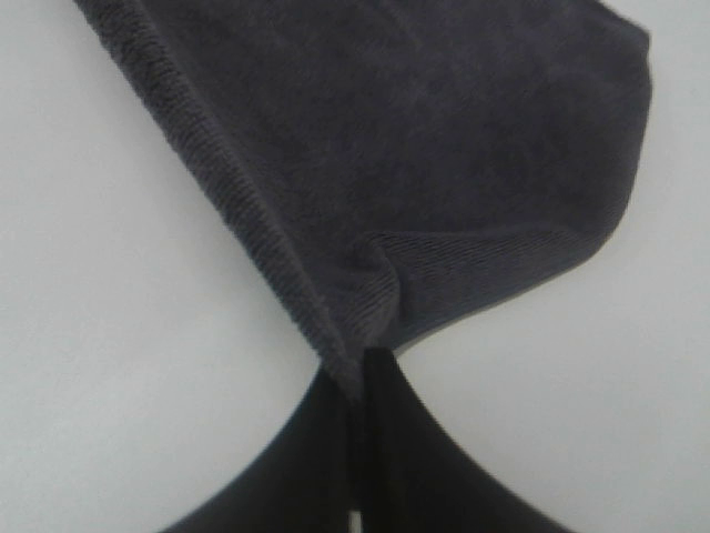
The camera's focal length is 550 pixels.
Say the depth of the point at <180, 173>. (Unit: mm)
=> 202 mm.
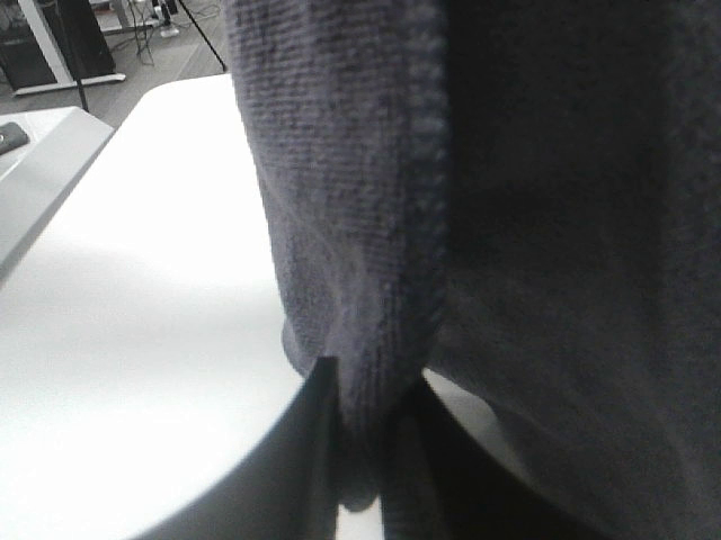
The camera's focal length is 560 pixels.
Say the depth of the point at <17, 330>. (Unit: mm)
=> 264 mm.
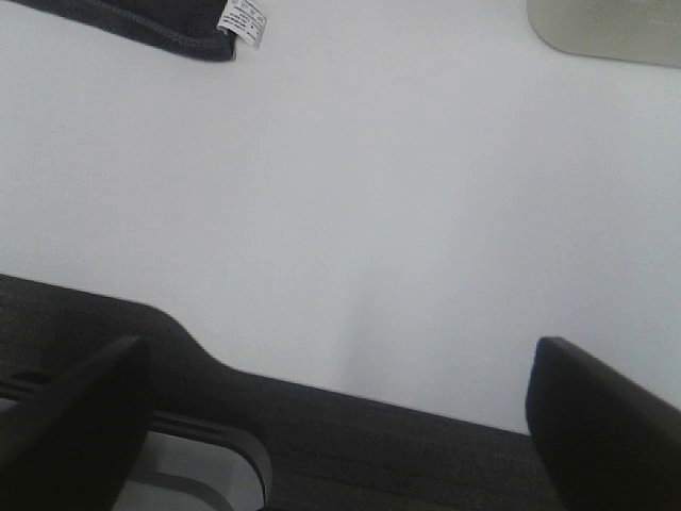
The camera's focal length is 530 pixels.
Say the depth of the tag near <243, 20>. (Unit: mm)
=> 324 mm.
